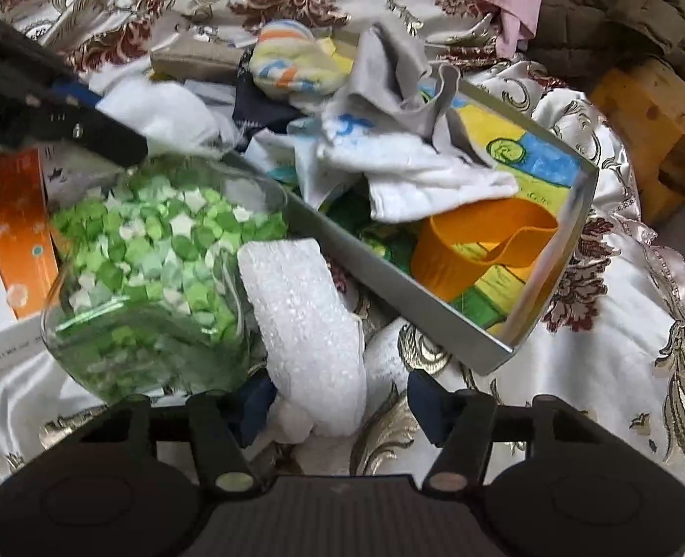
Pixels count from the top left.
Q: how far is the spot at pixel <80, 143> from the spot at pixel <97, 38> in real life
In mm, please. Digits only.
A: 279
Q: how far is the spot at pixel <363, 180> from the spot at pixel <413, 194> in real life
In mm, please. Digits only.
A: 31
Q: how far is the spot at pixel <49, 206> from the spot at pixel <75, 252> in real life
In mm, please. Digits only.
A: 53
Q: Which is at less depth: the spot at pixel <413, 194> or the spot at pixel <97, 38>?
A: spot at pixel <413, 194>
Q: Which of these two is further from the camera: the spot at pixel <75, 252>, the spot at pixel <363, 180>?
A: spot at pixel <363, 180>
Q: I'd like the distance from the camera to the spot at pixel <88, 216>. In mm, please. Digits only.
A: 158
